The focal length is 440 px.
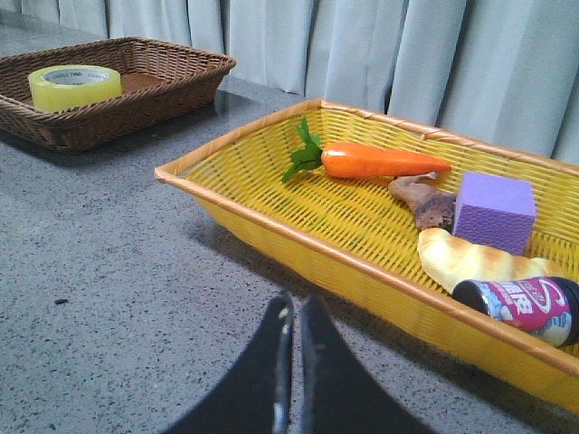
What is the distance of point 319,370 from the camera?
78mm

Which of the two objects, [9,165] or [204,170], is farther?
[9,165]

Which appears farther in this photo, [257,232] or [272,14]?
[272,14]

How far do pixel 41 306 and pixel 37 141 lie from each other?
274 mm

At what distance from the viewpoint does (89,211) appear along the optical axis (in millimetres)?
436

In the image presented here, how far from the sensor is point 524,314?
28.8 centimetres

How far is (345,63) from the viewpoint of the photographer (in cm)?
69.6

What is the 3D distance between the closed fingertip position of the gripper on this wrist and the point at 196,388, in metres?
0.19

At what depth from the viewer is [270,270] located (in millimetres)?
381

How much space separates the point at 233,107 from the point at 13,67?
31.2 cm

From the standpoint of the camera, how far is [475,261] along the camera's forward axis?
0.34 meters

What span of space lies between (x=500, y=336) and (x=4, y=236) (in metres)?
0.40

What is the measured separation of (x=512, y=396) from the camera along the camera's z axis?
0.30 metres

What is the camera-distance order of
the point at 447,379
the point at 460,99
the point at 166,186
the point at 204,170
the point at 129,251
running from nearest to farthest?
1. the point at 447,379
2. the point at 129,251
3. the point at 204,170
4. the point at 166,186
5. the point at 460,99

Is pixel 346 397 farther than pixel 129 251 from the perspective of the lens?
No

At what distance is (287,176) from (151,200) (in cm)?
14.6

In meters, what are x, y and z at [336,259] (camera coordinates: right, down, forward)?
(0.029, 0.035, 0.293)

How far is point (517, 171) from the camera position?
46.5 cm

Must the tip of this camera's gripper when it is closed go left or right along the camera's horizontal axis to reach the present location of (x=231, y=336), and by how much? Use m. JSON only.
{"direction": "left", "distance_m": 0.045}

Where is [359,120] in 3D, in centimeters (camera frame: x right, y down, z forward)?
(8.3, -10.8, 55.2)

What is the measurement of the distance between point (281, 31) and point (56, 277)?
56.7cm

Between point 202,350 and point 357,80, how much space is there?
0.52 m

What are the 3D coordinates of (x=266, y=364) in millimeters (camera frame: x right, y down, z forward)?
(-5, 28, 80)

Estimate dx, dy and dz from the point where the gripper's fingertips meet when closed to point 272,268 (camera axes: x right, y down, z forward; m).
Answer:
(-0.018, 0.021, 0.267)

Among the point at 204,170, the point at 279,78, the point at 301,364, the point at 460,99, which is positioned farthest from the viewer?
the point at 279,78

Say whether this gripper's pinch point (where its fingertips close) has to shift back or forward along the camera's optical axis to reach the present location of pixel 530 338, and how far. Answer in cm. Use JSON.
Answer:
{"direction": "forward", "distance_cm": 12.0}

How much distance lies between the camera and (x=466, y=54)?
2.074ft
